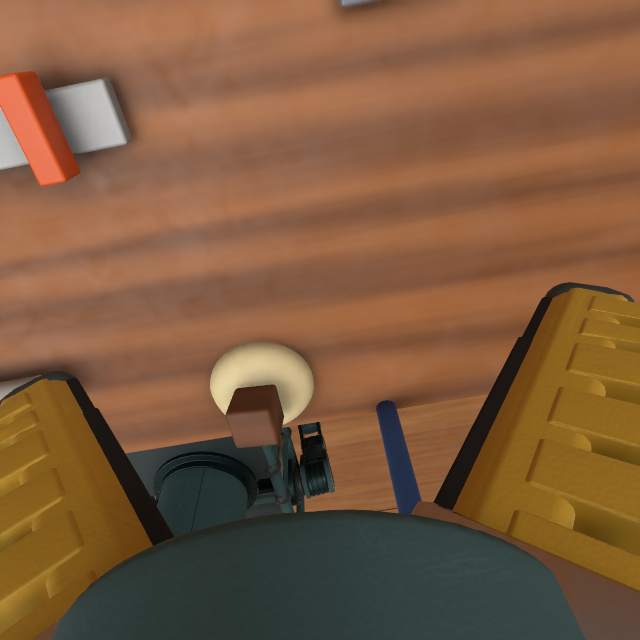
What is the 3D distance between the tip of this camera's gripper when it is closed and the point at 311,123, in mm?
207

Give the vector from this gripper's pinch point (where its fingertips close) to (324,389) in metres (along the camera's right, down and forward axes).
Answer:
(0.006, 0.045, 0.269)

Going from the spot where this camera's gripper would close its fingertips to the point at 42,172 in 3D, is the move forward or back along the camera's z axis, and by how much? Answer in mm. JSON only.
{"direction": "forward", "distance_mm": 131}

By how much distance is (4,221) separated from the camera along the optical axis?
0.298 meters

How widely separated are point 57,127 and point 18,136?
2.1 cm

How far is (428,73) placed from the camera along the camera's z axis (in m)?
0.263

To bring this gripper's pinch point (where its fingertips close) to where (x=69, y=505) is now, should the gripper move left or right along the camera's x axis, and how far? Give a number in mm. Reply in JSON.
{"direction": "left", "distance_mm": 39}

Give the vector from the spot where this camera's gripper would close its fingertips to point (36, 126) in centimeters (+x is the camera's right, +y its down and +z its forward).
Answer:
(-14.7, -11.6, 11.9)

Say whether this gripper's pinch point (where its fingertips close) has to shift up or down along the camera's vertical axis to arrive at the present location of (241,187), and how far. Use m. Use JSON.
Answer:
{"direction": "up", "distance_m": 0.101}

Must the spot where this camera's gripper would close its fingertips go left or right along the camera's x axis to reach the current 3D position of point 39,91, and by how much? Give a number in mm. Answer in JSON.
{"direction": "left", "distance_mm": 148}

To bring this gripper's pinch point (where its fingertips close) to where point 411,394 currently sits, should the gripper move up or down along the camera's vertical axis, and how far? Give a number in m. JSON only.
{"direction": "down", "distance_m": 0.050}

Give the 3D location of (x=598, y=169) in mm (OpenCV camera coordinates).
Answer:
(184, -99, 297)

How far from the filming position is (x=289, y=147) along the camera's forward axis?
28.1 cm

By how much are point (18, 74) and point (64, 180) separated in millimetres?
53

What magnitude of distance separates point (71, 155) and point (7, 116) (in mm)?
35

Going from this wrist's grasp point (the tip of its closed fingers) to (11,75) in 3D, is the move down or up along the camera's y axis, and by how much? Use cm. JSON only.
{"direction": "up", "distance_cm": 13.6}

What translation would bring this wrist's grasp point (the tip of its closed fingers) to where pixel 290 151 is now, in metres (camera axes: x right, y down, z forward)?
(-0.016, -0.120, 0.165)

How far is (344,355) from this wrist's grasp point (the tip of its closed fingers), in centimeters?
25.2

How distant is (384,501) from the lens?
1708mm

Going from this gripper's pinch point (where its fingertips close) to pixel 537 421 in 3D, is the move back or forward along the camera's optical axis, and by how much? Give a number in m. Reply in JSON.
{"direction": "back", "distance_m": 0.047}
